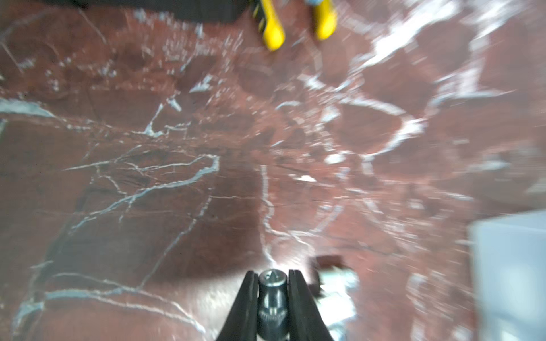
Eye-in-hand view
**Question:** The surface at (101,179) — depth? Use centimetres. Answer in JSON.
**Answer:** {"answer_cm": 11.7}

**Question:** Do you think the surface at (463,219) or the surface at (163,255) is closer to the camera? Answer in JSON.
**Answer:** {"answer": "surface at (163,255)"}

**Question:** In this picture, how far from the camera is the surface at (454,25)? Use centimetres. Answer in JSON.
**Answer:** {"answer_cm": 17.0}

